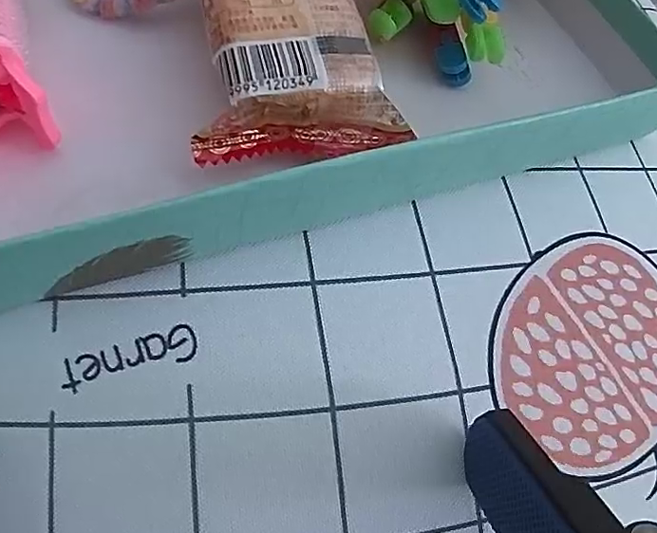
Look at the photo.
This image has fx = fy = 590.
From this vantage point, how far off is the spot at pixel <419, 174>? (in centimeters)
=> 13.2 cm, roughly.
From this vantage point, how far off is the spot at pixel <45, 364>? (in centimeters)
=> 11.4 cm, roughly.
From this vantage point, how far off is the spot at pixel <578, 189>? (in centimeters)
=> 16.2 cm, roughly.
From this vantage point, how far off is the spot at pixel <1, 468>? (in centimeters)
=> 10.2 cm, roughly.
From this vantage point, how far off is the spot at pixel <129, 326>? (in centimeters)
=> 12.1 cm, roughly.
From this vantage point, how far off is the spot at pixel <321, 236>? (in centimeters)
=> 13.9 cm, roughly.
